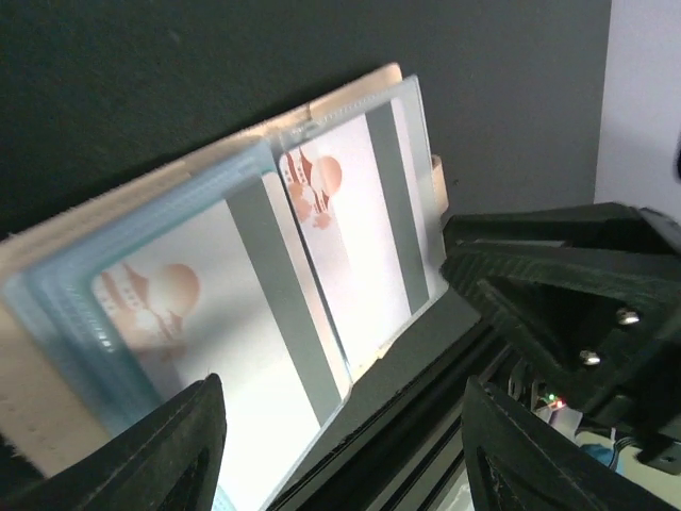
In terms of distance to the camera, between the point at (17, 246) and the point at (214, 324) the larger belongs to the point at (214, 324).
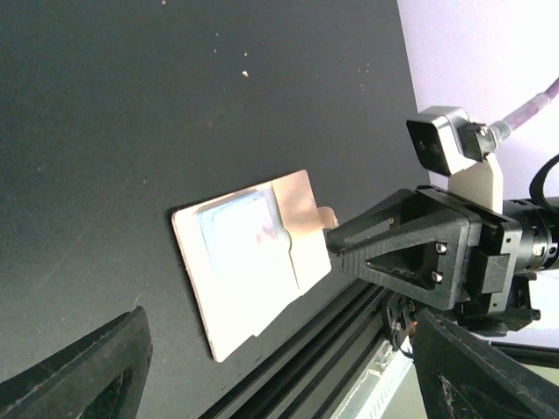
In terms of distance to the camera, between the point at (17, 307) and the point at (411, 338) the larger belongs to the point at (411, 338).
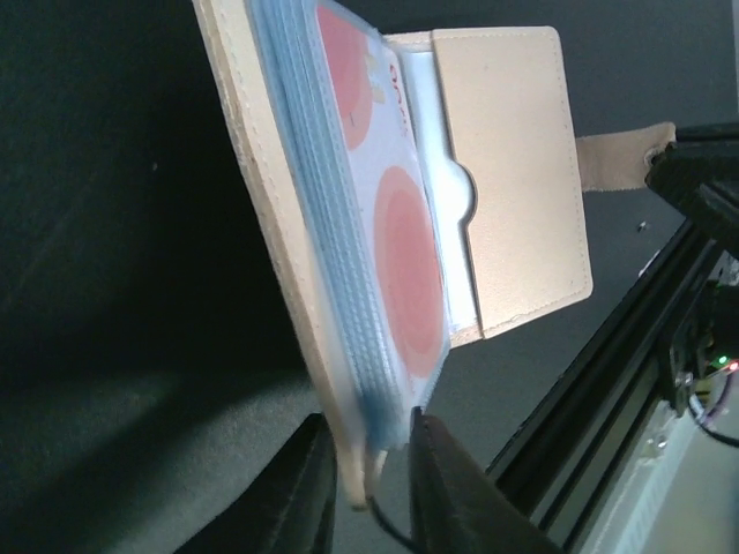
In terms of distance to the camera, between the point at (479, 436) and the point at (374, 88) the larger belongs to the point at (479, 436).
